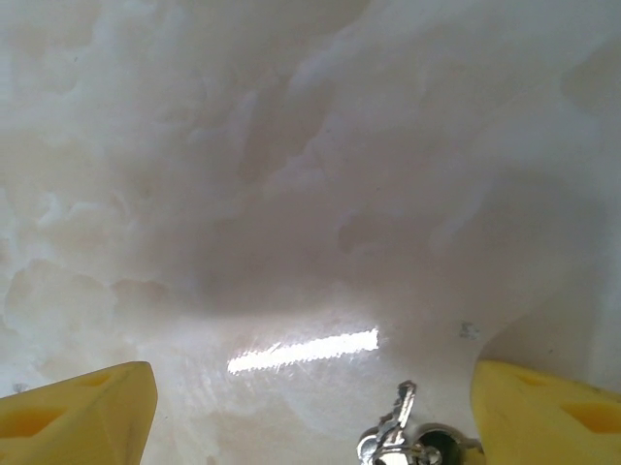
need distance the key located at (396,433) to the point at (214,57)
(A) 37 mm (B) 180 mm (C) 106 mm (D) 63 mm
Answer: (C) 106 mm
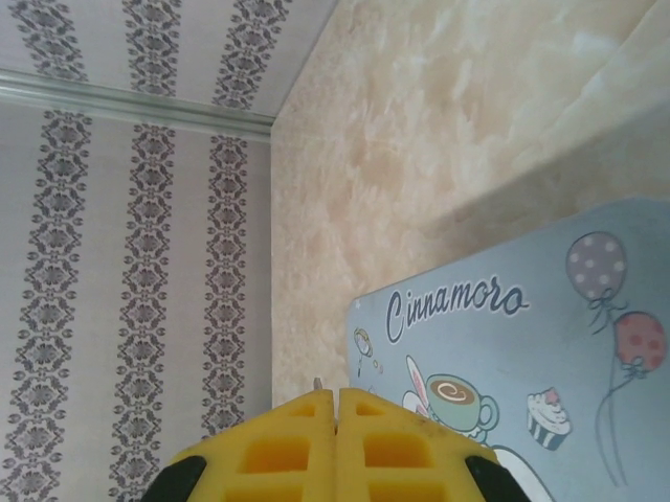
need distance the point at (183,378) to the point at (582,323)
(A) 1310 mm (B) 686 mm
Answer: (B) 686 mm
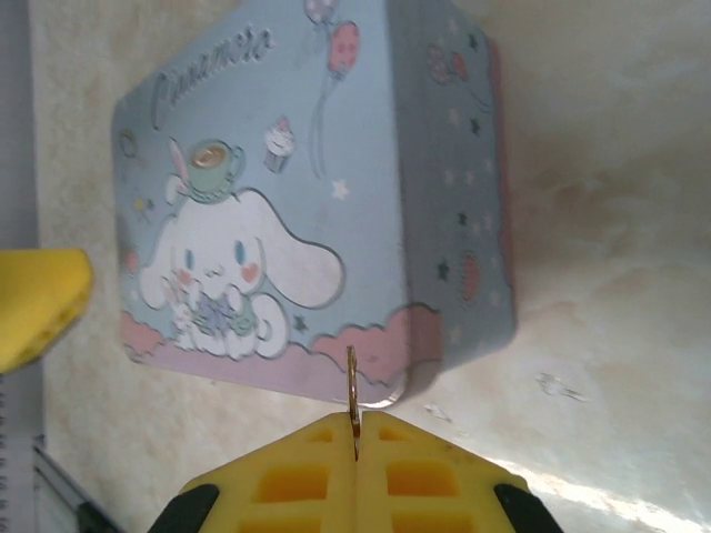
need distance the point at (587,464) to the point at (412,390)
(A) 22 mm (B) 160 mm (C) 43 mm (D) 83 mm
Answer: (D) 83 mm
